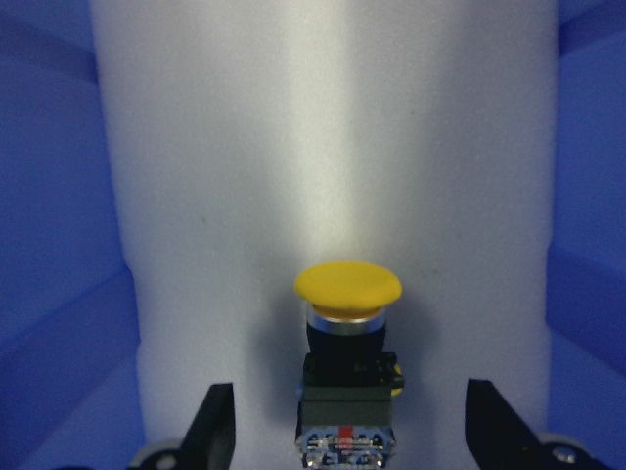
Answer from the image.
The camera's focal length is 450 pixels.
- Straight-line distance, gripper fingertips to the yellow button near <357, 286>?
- 40 millimeters
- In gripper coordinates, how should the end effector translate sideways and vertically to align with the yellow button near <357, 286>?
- 3 millimeters right, then 39 millimeters up
